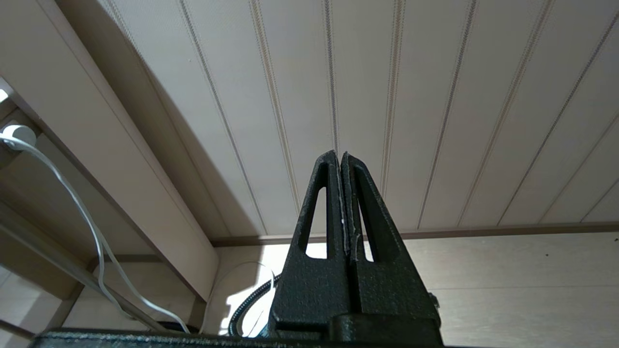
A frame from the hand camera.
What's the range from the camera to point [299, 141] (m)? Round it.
approximately 0.76 m
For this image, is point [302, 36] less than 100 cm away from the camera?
yes
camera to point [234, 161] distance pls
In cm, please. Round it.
approximately 83 cm
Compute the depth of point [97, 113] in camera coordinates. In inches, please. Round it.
approximately 22 in
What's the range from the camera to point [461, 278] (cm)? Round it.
approximately 95 cm
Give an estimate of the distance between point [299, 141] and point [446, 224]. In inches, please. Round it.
approximately 23 in
